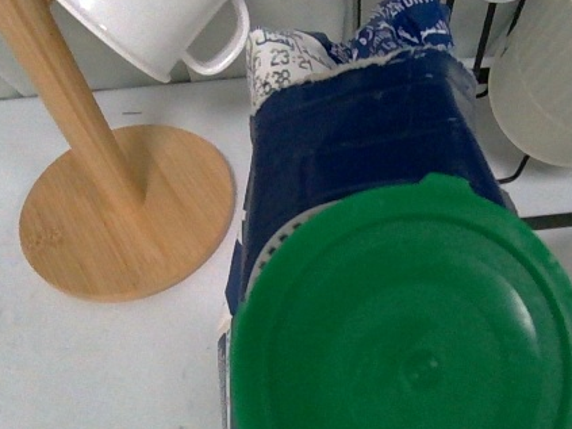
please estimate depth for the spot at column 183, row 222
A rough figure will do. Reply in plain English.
Around 31 centimeters.
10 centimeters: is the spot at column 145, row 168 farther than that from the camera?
yes
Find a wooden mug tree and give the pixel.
column 127, row 225
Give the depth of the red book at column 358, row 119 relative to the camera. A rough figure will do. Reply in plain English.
There isn't a red book in this view.
